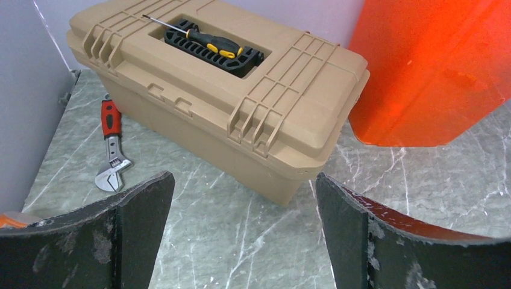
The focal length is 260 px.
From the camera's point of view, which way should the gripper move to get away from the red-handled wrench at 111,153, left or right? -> Right
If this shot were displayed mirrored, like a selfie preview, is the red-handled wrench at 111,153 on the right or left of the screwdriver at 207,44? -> Right
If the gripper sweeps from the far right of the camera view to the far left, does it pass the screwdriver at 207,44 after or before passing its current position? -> After
